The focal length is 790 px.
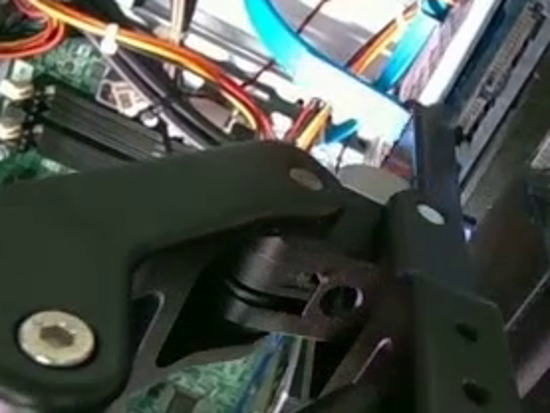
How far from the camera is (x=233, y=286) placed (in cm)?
10.8

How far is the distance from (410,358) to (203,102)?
0.905ft

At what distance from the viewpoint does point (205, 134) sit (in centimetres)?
29.5

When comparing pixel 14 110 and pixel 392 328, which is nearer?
pixel 392 328

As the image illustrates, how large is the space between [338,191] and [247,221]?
0.81 inches

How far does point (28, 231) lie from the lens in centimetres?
8.3

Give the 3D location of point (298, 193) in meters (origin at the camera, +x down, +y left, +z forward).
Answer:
(-0.002, -0.003, 0.108)

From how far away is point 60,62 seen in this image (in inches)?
14.22

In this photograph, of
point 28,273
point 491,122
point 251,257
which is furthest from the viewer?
point 491,122

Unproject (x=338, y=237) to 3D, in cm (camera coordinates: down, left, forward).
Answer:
(0.4, -0.9, 11.2)

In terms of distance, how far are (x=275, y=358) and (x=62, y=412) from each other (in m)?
0.334

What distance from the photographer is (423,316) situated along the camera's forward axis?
88 millimetres

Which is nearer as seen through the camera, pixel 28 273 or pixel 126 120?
pixel 28 273

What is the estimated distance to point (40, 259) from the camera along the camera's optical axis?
0.262ft

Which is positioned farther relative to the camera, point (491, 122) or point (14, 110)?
point (14, 110)

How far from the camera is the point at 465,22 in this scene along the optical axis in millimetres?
190

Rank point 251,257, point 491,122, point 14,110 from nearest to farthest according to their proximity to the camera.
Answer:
point 251,257, point 491,122, point 14,110

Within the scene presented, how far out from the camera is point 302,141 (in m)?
0.291

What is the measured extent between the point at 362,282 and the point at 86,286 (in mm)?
46

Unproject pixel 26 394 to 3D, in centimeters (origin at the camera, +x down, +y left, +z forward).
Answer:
(1.5, 2.0, 6.7)

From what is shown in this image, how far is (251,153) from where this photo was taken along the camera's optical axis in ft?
0.365

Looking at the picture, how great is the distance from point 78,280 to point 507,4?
0.140 m

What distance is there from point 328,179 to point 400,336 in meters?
0.032
